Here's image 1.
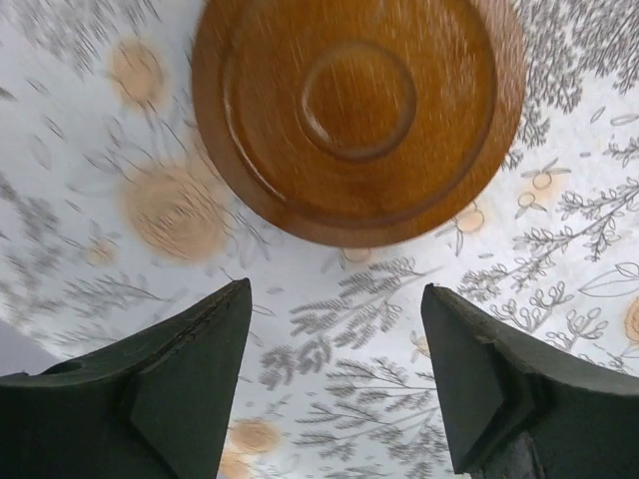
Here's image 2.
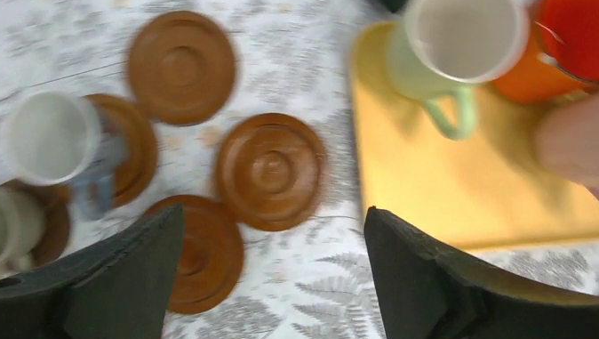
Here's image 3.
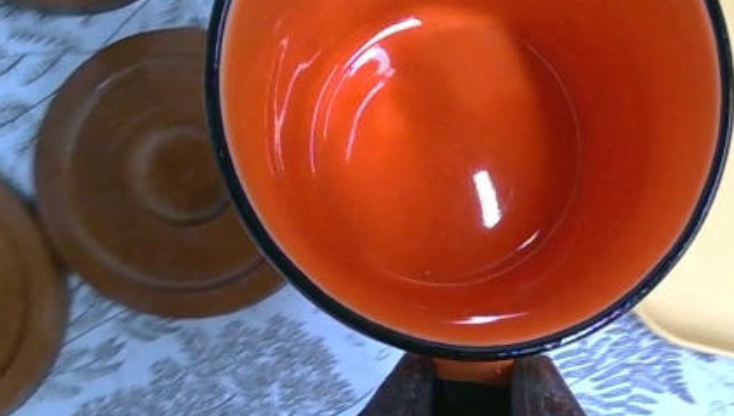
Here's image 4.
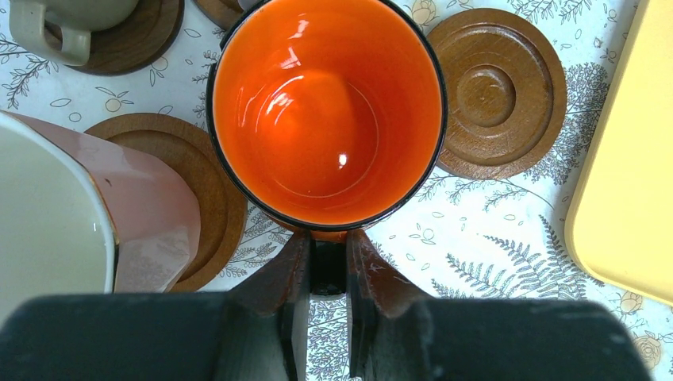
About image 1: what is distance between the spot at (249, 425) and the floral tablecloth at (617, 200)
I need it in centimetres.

21.4 cm

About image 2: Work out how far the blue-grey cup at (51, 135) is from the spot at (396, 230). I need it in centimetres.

29.8 cm

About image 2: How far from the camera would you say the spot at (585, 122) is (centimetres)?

29.6 cm

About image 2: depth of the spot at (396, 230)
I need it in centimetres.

11.6 cm

